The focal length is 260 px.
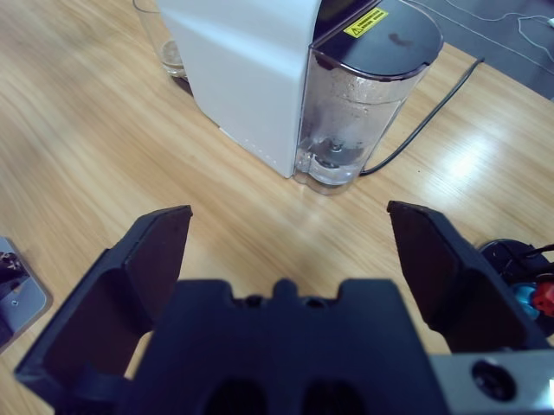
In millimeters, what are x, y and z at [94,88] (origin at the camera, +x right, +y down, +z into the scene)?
(-277, -193, 371)

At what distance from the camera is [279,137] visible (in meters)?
0.27

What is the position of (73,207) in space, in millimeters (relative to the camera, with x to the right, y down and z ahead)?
(-245, -15, 296)

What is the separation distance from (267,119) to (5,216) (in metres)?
0.32

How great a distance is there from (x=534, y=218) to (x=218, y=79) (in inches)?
16.45

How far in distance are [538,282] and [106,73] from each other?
0.60 meters

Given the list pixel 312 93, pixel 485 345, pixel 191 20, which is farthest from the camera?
pixel 191 20

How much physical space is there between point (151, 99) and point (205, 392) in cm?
42.2

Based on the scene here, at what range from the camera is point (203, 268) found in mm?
276

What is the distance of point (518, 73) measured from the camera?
1.60 meters

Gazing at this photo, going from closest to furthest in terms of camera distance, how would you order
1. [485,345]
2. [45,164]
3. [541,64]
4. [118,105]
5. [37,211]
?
[485,345]
[37,211]
[45,164]
[118,105]
[541,64]

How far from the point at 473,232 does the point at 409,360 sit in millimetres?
337

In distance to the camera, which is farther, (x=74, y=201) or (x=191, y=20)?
(x=74, y=201)

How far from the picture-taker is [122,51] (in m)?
0.41

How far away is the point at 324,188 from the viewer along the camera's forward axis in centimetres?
30.7

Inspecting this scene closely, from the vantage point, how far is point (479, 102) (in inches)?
15.70

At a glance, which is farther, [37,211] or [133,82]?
[133,82]

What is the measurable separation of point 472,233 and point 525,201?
102 mm

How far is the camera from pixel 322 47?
17.4 cm

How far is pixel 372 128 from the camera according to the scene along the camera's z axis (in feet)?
0.71

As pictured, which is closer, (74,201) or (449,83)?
(74,201)

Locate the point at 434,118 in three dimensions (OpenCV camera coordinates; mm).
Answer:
(222, -150, 380)

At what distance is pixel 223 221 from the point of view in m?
0.30
